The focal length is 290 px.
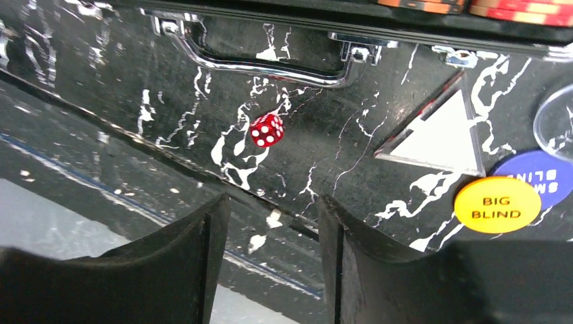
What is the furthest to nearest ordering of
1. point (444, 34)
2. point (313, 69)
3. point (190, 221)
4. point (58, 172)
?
point (58, 172) → point (313, 69) → point (444, 34) → point (190, 221)

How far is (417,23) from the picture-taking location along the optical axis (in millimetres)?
127

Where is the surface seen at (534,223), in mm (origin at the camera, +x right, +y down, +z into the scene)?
(175, 41, 204)

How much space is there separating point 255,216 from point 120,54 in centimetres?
16.4

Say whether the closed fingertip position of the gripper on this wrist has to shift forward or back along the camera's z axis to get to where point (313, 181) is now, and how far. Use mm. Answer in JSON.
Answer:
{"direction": "forward", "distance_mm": 77}

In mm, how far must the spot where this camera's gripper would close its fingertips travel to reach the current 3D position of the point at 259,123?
65

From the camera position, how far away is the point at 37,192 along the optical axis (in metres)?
0.309

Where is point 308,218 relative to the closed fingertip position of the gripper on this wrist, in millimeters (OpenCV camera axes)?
(26, 27, 97)

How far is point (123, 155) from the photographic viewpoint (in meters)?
0.260

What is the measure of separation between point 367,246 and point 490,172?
162 millimetres

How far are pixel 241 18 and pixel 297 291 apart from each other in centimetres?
25.4

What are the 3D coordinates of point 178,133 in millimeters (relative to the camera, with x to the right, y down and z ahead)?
(-86, -25, 231)

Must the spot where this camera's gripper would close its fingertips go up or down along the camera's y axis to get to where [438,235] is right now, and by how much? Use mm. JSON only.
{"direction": "down", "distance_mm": 37}

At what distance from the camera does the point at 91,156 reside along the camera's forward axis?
0.269 m

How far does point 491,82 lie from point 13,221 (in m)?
0.493

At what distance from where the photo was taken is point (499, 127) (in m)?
0.178

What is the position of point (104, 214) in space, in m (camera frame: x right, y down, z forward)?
(-0.191, 0.052, 0.303)

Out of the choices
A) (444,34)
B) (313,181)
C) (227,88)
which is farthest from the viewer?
(313,181)

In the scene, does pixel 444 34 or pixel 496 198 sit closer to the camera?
pixel 444 34

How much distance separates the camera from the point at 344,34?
0.138 metres

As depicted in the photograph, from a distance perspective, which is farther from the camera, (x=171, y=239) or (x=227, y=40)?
(x=227, y=40)

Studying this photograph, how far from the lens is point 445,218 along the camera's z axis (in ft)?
0.716

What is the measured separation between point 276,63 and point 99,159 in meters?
0.197

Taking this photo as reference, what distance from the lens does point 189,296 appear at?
85mm

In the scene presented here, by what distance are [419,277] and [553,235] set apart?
0.782ft

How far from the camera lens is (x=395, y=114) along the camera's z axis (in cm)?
18.7

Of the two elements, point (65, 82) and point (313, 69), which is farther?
point (65, 82)
